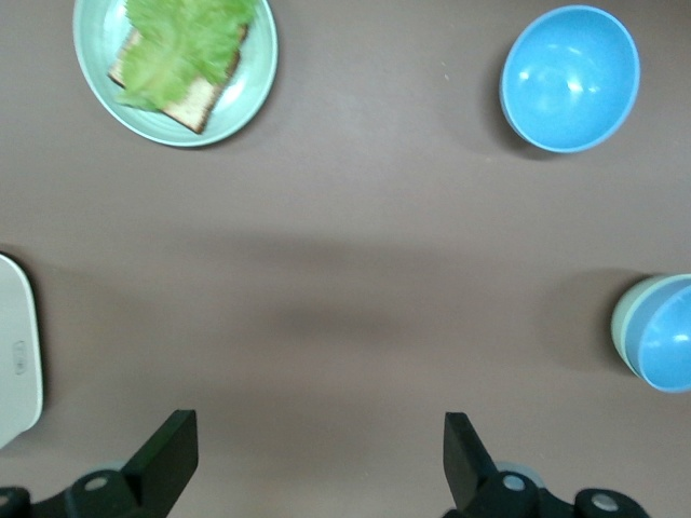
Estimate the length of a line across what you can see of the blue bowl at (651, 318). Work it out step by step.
Real size: about 12.1 cm
Edges: (651, 277), (651, 385)
Apparent size = 385 - 277 = 108 px
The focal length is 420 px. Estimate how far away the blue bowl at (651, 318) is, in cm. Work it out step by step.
Distance from the camera = focal length * real size / apparent size = 420 * 12.1 / 108 = 47.1 cm
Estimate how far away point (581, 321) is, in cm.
51.1
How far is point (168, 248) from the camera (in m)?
0.480
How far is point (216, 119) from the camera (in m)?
0.444
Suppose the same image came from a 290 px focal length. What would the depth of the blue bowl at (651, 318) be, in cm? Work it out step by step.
Distance from the camera = focal length * real size / apparent size = 290 * 12.1 / 108 = 32.5 cm
